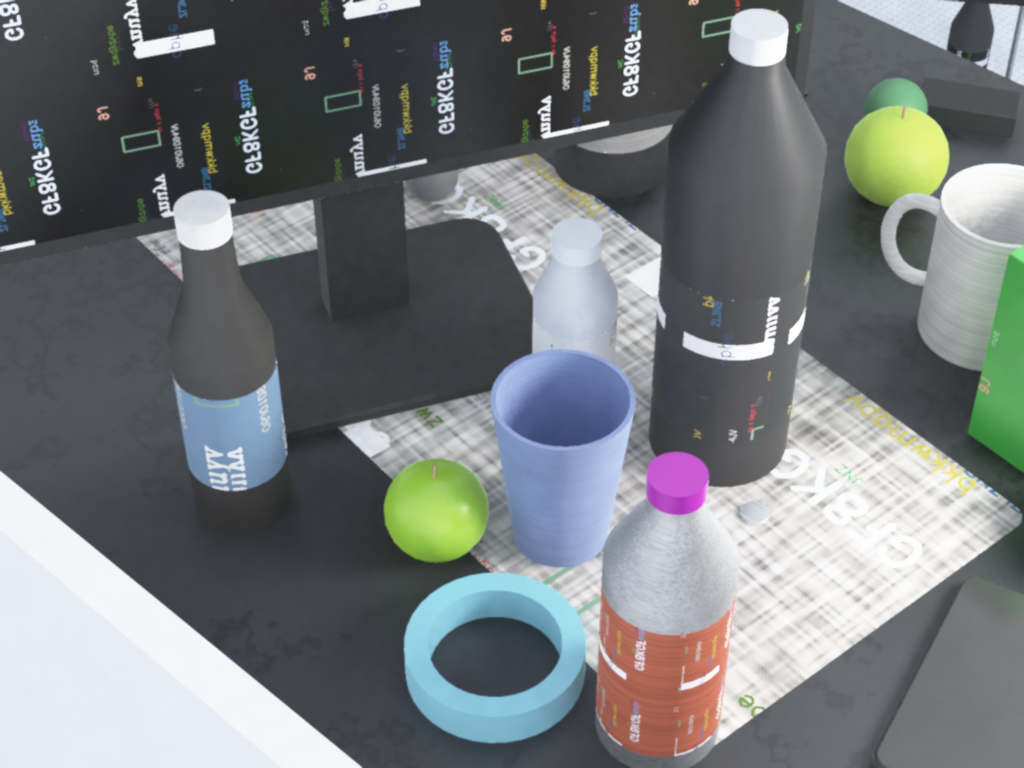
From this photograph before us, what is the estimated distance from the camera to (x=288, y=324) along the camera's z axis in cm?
129.5

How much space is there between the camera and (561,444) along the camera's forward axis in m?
1.165

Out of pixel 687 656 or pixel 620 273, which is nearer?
pixel 687 656

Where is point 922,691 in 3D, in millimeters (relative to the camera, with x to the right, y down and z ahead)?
(230, 172, 1077)

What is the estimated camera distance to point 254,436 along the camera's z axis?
3.676 ft

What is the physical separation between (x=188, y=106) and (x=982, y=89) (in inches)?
25.64

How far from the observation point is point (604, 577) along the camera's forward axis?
3.201ft

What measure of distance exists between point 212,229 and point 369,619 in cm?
25.3

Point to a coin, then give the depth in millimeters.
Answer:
[754,513], 1182 millimeters

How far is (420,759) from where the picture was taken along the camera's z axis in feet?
3.461

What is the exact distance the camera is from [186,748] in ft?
2.532

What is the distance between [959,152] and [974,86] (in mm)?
64

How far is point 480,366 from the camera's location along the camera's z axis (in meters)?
1.265

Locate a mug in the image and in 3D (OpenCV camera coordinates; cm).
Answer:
[963, 257], at (28.7, -8.1, 122.4)

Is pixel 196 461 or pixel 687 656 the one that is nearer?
pixel 687 656

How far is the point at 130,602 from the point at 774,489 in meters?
0.538

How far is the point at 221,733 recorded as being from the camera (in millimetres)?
734

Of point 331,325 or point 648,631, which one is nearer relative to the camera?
point 648,631

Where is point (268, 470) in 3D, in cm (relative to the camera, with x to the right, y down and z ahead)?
(-14.5, 5.2, 114.6)
